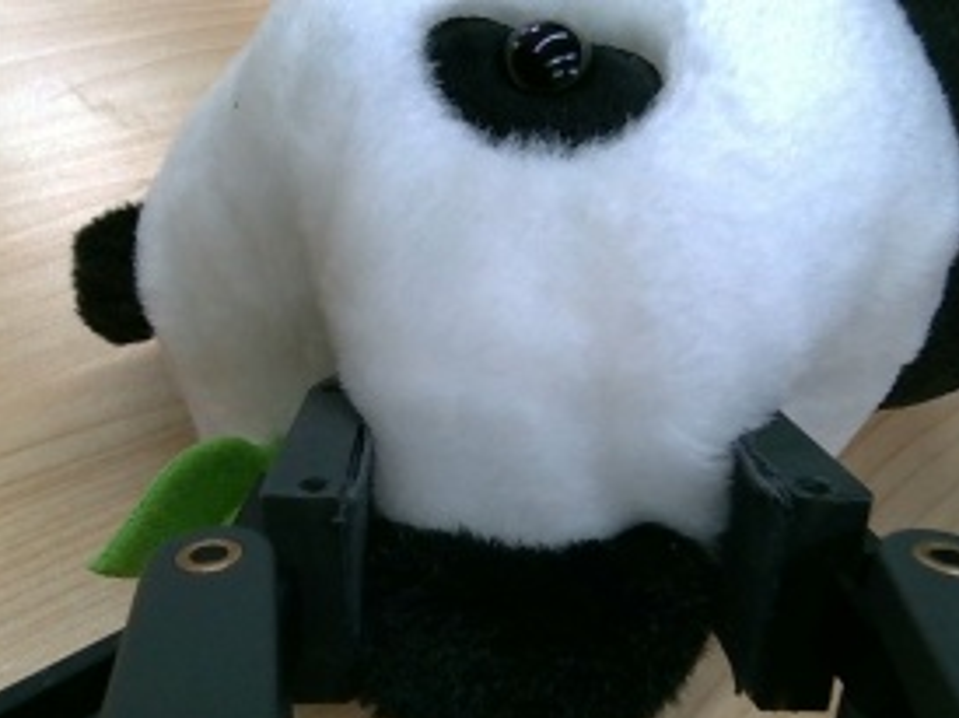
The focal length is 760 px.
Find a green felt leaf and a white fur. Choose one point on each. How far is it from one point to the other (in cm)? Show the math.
Green felt leaf: pixel (201, 485), depth ≈ 11.4 cm
White fur: pixel (572, 309), depth ≈ 7.8 cm
Offset in the image plane ≈ 5.4 cm
Depth offset = 11.4 - 7.8 = 3.6 cm
Straight-line distance = √(offset in the image plane² + depth offset²) = √(5.4² + 3.6²) = 6.5 cm
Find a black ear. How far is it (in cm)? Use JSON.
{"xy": [110, 306], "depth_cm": 13.4}
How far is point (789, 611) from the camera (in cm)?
7.4
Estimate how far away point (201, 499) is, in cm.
11.6
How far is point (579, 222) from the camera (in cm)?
7.7
